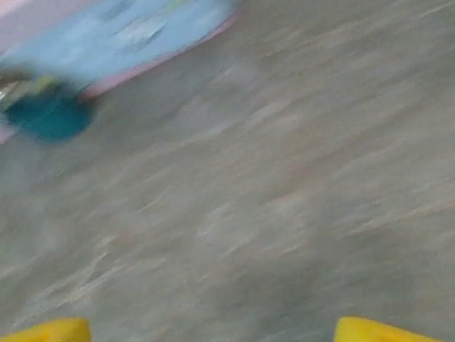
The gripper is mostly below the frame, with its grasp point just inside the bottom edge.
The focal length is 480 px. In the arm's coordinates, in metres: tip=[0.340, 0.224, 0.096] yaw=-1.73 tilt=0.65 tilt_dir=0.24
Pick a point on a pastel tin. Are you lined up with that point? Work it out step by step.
Pastel tin: at (0, 5)
Going straight down, the gripper lands at: (277, 290)
Offset right in the picture ≈ -0.058 m
Offset up in the picture ≈ 0.079 m
Picture right, in the arm's axes = (cos(yaw), sin(yaw)) = (cos(-1.73), sin(-1.73)) = (-0.159, -0.987)
Picture up, in the arm's axes = (-sin(yaw), cos(yaw)) = (0.987, -0.159)
Move = offset right × picture right + offset up × picture up = -0.058 × (-0.159, -0.987) + 0.079 × (0.987, -0.159) = (0.087, 0.045) m
New position = tip + move = (0.340, 0.224) + (0.087, 0.045) = (0.427, 0.269) m
Distance to move = √(0.087² + 0.045²) = 0.098 m
Lined up (within 0.02 m)? 0.098 ≥ 0.02, so no
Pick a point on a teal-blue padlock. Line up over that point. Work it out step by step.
Teal-blue padlock: at (49, 112)
Going straight down, the gripper lands at: (277, 290)
Offset right in the picture ≈ -0.079 m
Offset up in the picture ≈ 0.063 m
Picture right, in the arm's axes = (cos(yaw), sin(yaw)) = (cos(-1.73), sin(-1.73)) = (-0.159, -0.987)
Picture up, in the arm's axes = (-sin(yaw), cos(yaw)) = (0.987, -0.159)
Move = offset right × picture right + offset up × picture up = -0.079 × (-0.159, -0.987) + 0.063 × (0.987, -0.159) = (0.075, 0.068) m
New position = tip + move = (0.340, 0.224) + (0.075, 0.068) = (0.415, 0.292) m
Distance to move = √(0.075² + 0.068²) = 0.101 m
Already lined up (within 0.02 m)? 0.101 ≥ 0.02, so no
